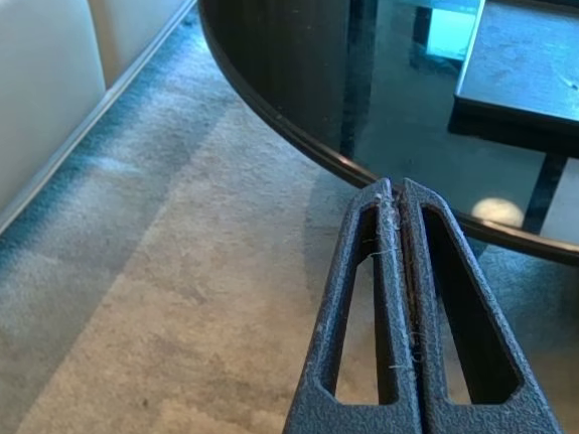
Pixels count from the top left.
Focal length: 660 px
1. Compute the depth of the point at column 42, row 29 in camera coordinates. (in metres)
0.942 metres.
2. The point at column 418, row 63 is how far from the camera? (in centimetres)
66.6 centimetres.
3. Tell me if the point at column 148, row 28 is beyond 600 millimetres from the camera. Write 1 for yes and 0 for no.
1
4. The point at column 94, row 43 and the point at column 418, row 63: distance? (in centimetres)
61.9 centimetres.
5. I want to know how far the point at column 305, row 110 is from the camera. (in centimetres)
61.4 centimetres.
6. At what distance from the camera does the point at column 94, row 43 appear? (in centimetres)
108.3 centimetres.
